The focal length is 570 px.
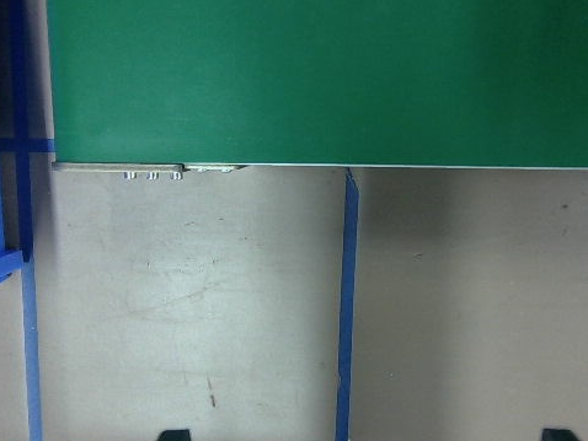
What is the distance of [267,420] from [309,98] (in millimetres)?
256

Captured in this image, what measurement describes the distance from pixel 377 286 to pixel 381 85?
159 millimetres

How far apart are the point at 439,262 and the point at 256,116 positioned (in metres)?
0.182

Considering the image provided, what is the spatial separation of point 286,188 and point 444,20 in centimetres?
16.0

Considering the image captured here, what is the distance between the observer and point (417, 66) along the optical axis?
341 mm

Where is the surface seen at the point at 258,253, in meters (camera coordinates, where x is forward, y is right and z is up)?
(0.431, -0.026, -0.025)

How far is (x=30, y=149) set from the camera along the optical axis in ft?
1.396

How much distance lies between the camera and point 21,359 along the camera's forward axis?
448mm

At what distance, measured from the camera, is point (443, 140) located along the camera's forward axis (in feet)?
1.131

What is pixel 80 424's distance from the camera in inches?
17.88

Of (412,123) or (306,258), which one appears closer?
(412,123)

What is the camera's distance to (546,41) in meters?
0.336

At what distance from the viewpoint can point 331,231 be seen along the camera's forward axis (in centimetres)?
42.7

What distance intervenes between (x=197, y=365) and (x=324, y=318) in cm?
10.5

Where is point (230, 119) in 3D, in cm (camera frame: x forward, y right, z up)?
(34.8, -3.8, 6.1)

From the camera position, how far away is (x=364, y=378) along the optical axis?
442 millimetres

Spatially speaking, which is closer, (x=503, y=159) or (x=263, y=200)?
(x=503, y=159)

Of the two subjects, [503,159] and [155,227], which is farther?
[155,227]

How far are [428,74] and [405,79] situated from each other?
0.56 inches

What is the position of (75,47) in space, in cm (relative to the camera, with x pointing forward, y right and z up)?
(34.6, -12.8, 10.2)

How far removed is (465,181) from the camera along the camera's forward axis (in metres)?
0.418
